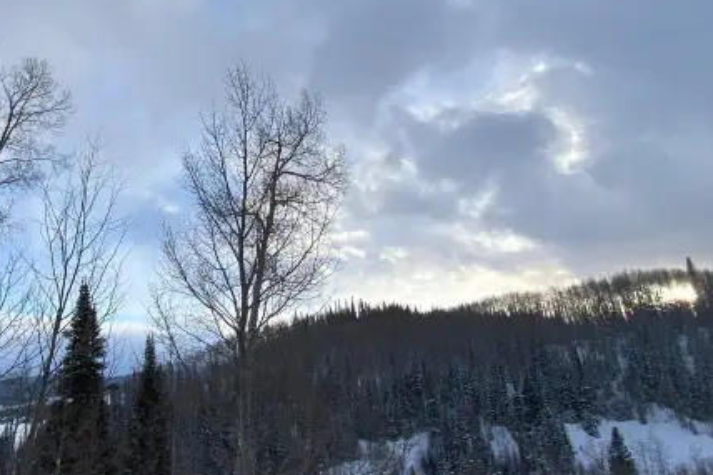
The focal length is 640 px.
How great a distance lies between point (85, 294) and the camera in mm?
13861

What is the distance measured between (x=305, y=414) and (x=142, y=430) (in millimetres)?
18699

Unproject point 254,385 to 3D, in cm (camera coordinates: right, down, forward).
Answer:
(-183, 251, 1086)

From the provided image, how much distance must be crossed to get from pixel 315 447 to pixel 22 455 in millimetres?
5790

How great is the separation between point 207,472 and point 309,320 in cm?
872

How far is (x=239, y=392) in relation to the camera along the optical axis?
1057 cm

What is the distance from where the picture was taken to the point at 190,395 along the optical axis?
13600 millimetres

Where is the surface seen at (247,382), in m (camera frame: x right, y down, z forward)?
(-1.89, 2.39, 10.54)

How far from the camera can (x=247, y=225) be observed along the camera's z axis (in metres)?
11.1

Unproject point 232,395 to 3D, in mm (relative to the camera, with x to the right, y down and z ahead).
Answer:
(-2197, 2694, 10830)

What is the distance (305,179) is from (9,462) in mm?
9359

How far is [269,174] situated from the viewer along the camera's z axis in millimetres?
11373

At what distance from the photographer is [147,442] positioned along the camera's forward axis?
28085 millimetres

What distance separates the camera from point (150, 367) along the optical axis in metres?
29.9

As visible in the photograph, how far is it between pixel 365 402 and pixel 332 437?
6875cm

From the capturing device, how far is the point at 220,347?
35.5 ft

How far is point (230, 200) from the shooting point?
11193mm

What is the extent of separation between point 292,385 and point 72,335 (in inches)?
181
